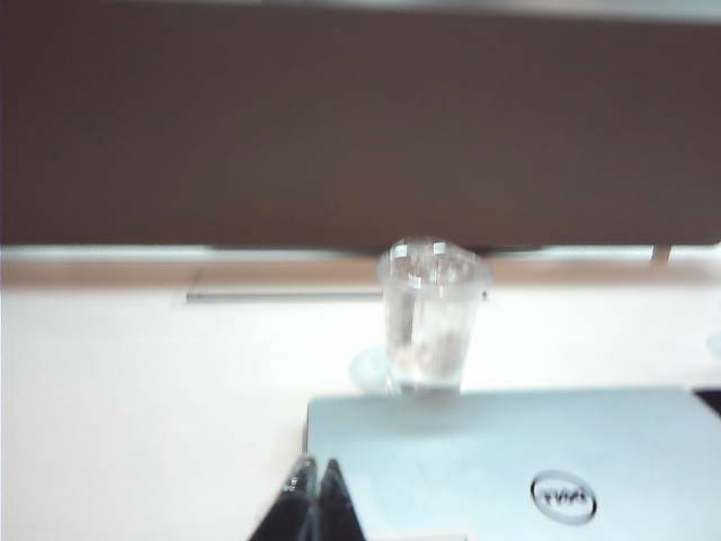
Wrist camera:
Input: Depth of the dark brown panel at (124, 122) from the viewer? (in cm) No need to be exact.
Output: 64 cm
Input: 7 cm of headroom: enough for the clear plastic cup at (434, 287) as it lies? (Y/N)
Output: N
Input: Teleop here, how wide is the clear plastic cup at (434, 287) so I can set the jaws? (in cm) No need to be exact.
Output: 7 cm
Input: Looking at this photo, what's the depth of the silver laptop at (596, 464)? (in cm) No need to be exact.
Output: 36 cm
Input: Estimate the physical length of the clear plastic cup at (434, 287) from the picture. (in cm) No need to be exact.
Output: 13 cm
